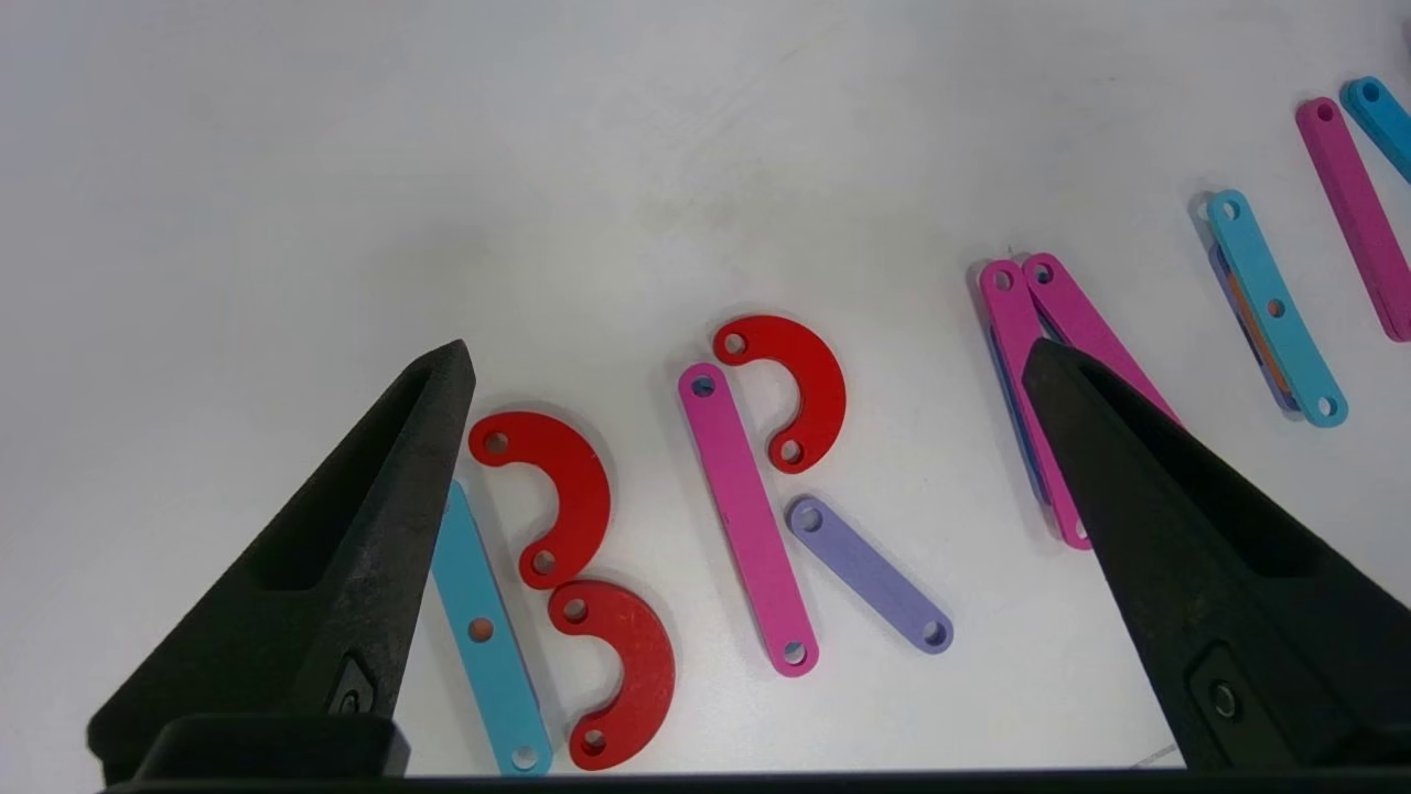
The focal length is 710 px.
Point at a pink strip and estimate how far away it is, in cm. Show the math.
Position in the image: (722, 442)
Opposite edges: (695, 365), (801, 674)
Size in the image = √((801 - 695)² + (674 - 365)²) = 327 px
Real size ≈ 13.1 cm
Depth = focal length × real size / size in the image = 710 × 13.1 / 327 = 28.4 cm
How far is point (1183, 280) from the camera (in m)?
0.334
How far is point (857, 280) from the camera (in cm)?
31.3
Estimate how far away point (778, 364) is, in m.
0.303
